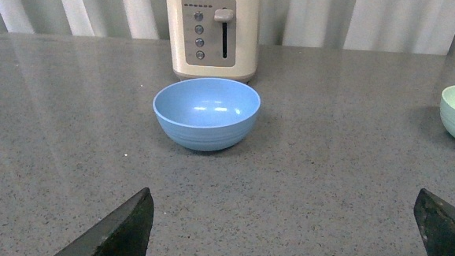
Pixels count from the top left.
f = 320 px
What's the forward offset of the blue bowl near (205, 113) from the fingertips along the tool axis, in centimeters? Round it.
33
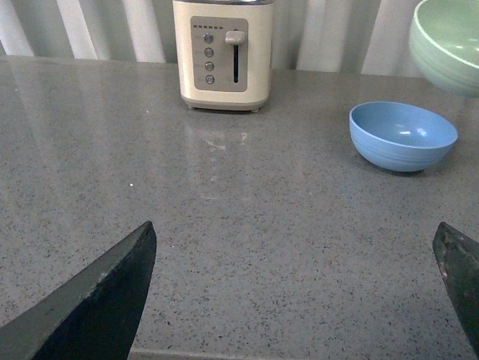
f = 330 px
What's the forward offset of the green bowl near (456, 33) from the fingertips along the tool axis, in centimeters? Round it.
36
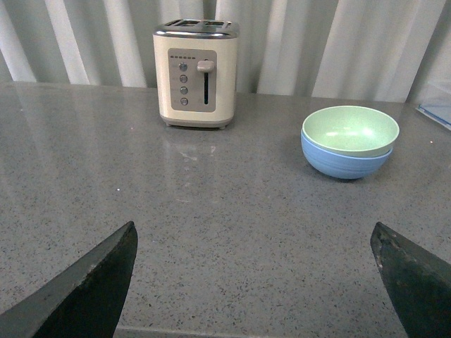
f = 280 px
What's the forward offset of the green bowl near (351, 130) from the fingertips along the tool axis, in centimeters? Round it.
37
